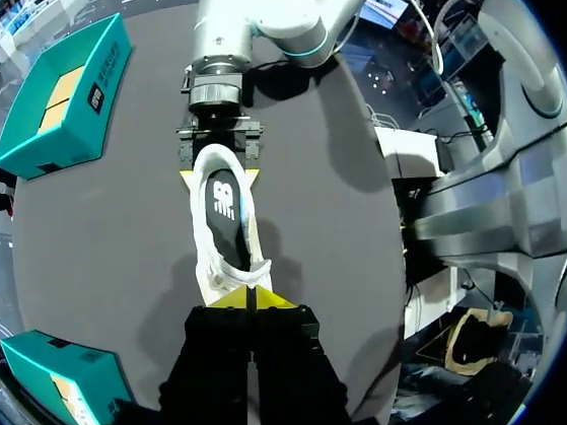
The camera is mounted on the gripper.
By my estimate, the spot at pixel (415, 100) is 168 centimetres from the camera.
In this image, the depth of the spot at pixel (337, 115) is roughly 44 centimetres.
By my estimate, the spot at pixel (115, 78) is 31 centimetres from the camera.
The camera is separated from the spot at pixel (229, 27) by 22 centimetres.
In this image, the depth of the spot at pixel (358, 157) is roughly 43 centimetres.
The real-world distance between the spot at pixel (415, 100) and the spot at pixel (229, 27) is approximately 223 centimetres.
distance from the spot at pixel (360, 110) to the spot at pixel (115, 78) is roughly 60 centimetres
